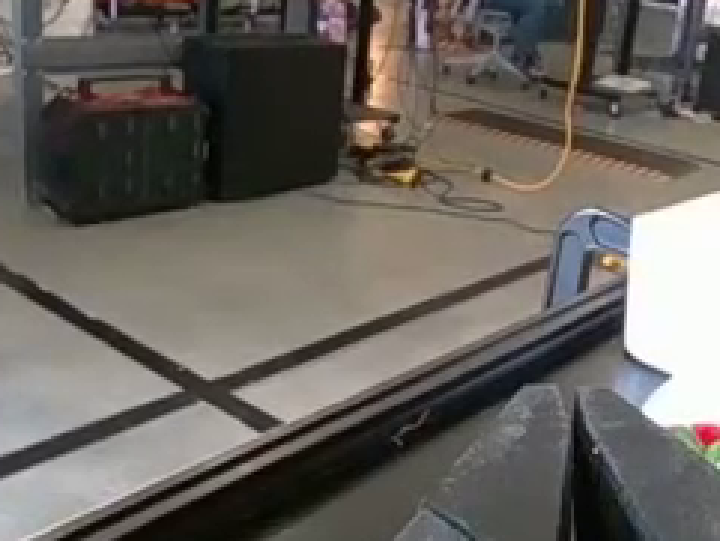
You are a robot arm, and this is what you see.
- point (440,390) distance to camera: 0.49 meters
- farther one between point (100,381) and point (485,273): Point (485,273)
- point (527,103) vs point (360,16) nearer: Point (360,16)
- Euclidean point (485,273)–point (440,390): 2.78 meters
